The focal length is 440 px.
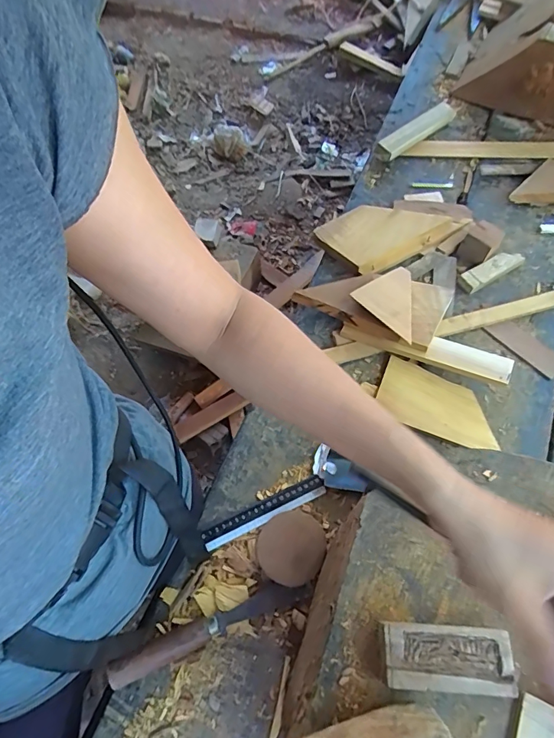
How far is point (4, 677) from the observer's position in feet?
1.050

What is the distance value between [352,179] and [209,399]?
3.313ft

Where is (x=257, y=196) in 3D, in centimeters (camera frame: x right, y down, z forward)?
(-7.7, -67.5, 173.2)

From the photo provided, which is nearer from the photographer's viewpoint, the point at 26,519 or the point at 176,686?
the point at 26,519

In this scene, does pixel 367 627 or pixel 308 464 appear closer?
pixel 367 627

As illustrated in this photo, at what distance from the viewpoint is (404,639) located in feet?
1.238

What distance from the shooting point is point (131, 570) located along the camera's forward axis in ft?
1.196

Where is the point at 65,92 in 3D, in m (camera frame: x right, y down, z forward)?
(-0.079, -0.103, 0.166)

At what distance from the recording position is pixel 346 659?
1.312 feet

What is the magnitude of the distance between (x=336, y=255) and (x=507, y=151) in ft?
1.487

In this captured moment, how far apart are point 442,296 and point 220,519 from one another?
0.495 metres

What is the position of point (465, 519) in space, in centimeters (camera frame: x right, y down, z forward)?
(12.0, 9.6, 28.3)

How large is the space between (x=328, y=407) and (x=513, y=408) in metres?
0.492

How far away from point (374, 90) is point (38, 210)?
6.902 feet

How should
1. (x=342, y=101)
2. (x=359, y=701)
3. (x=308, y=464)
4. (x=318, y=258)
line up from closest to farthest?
(x=359, y=701) → (x=308, y=464) → (x=318, y=258) → (x=342, y=101)

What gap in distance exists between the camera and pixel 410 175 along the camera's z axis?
2.959 feet

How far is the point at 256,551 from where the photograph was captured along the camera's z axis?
23.90 inches

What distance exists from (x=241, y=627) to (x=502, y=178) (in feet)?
3.035

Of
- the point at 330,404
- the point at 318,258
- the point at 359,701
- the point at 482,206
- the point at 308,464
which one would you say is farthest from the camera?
the point at 318,258

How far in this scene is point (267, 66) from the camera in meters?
2.002

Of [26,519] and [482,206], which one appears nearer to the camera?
[26,519]

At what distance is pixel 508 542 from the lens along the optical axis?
27.0cm

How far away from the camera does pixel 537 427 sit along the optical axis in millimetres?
667
